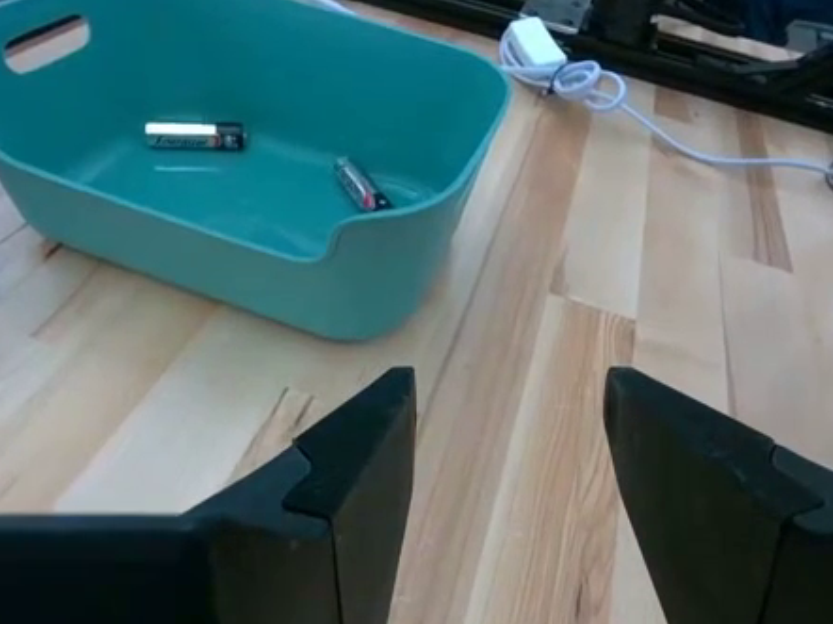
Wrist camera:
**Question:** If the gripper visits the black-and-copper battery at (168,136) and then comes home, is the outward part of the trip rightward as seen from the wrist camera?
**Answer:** No

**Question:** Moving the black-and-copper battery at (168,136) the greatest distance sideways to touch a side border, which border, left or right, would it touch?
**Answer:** Right

